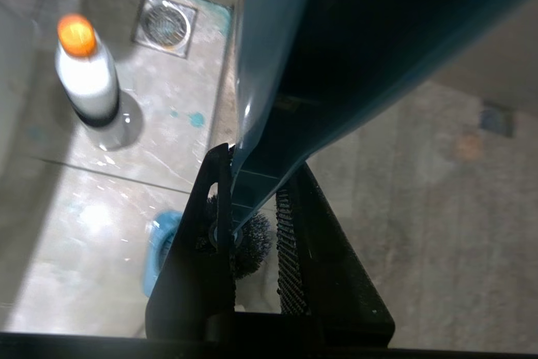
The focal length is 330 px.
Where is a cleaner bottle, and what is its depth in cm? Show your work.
Pixel: (87, 79)
Edges: (61, 82), (112, 57)
Size in the image = √((112 − 61)² + (82 − 57)²) = 57 px
True size ≈ 5.6 cm
Depth = focal length × true size / size in the image = 330 × 5.6 / 57 = 32.4 cm
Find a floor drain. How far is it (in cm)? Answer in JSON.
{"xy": [164, 25], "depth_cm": 59.8}
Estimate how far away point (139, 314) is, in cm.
52.3
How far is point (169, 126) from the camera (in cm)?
57.6
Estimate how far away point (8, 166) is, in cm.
51.4
